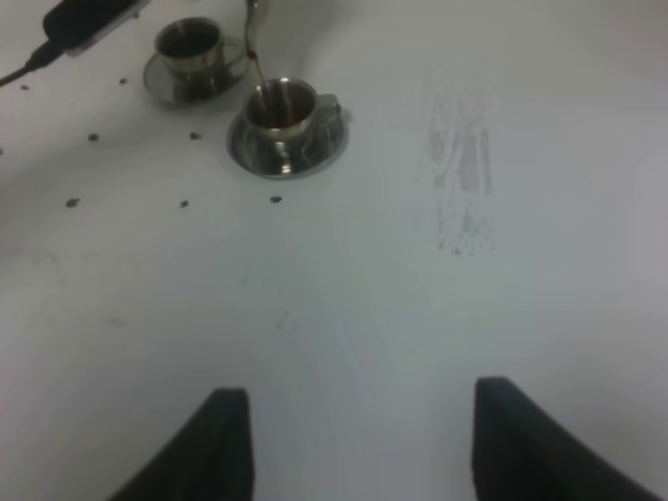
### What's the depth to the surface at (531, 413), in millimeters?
101 millimeters

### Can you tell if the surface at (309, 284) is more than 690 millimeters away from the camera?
no

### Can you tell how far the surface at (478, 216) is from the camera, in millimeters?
436 millimeters

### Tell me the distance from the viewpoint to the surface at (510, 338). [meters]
0.38 meters

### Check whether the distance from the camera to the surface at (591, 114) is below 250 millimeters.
no

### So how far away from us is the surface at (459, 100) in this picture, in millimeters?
509 millimeters

